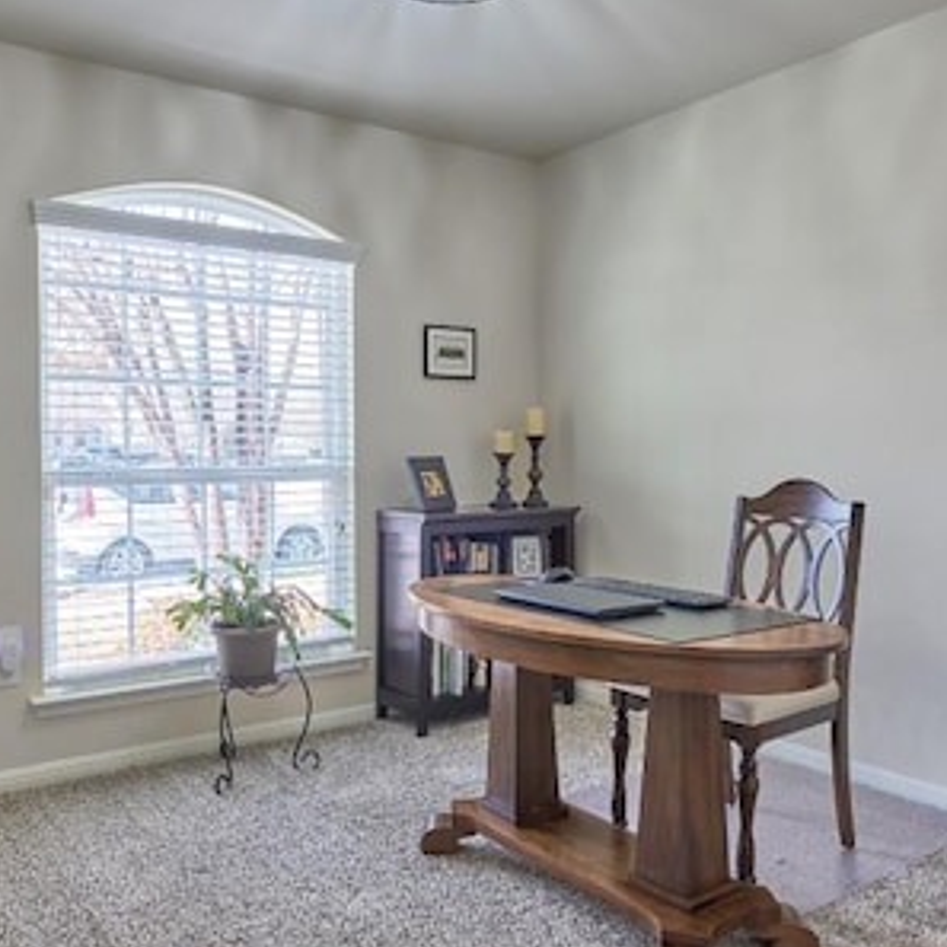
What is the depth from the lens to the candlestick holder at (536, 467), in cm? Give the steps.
Edge pixels: (532, 435), (535, 508)
Real size across the view: about 32.1 cm
Size in pixels = sqrt((535 - 532)^2 + (508 - 435)^2) = 73 px
Focal length: about 990 px
Distance = focal length * real size / size in pixels = 990 * 32.1 / 73 = 435.3 cm
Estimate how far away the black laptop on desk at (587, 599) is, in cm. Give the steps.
Edge pixels: (505, 585), (653, 613)
Real size across the view: about 36.2 cm
Size in pixels = sqrt((653 - 505)^2 + (613 - 585)^2) = 151 px
Distance = focal length * real size / size in pixels = 990 * 36.2 / 151 = 237.3 cm
